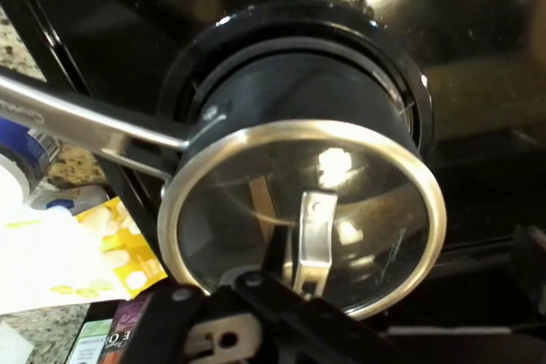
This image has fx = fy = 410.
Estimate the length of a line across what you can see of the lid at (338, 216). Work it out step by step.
True size ~ 16.8 cm
Edges: (168, 189), (443, 234)
Apparent size = sqrt((443 - 168)**2 + (234 - 189)**2) = 279 px
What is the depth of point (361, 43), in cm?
30.2
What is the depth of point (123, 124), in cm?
21.6
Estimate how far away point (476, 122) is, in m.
0.360
